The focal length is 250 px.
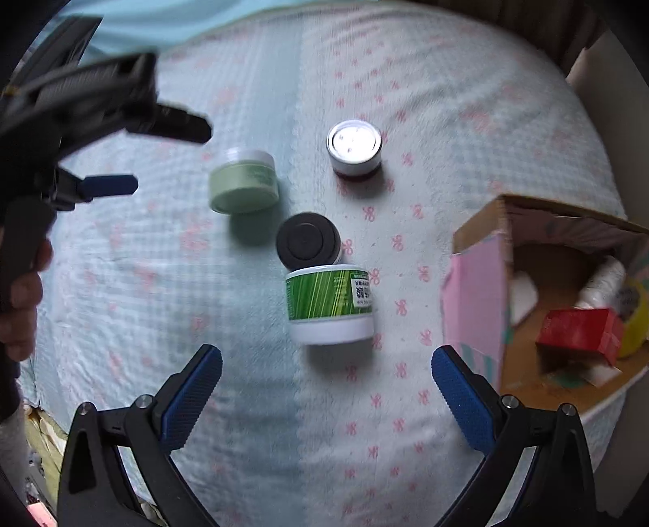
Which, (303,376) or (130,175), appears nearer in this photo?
(130,175)

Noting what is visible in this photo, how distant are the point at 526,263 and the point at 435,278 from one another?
0.110 m

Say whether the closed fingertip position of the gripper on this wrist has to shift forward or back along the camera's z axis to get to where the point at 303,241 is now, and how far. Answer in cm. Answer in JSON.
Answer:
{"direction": "forward", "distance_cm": 6.6}

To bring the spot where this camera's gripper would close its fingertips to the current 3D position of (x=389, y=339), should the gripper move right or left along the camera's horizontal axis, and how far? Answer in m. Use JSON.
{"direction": "right", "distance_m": 0.059}

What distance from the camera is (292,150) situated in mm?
250

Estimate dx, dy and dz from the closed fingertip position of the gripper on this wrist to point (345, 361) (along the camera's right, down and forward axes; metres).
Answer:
(0.018, 0.043, 0.095)

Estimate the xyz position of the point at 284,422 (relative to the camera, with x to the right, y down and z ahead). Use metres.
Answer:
(-0.042, 0.150, 0.222)

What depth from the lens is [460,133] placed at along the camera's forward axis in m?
0.223

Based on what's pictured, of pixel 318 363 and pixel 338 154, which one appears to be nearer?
pixel 338 154

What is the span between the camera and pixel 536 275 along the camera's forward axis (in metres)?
0.197

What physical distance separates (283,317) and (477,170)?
261mm

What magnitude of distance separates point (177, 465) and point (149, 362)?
0.158 metres

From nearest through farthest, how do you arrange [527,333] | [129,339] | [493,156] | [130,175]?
[130,175], [527,333], [493,156], [129,339]

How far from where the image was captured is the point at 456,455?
19.0 centimetres

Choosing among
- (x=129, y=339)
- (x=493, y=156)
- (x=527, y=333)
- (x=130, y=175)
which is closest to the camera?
(x=130, y=175)

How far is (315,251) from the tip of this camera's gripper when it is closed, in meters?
0.086

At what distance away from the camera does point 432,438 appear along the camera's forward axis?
0.200 m

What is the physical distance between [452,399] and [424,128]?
27.0 cm

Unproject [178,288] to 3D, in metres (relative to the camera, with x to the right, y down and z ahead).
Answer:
(-0.169, 0.013, 0.252)

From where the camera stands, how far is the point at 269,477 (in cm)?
21.2

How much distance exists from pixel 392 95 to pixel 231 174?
21.7cm

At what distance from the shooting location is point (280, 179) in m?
0.250

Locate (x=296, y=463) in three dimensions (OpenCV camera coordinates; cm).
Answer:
(-3.1, 20.3, 21.3)

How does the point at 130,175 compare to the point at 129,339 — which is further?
the point at 129,339

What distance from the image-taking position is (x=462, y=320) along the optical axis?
178 mm

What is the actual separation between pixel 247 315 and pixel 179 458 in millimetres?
240

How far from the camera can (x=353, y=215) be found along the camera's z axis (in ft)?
0.775
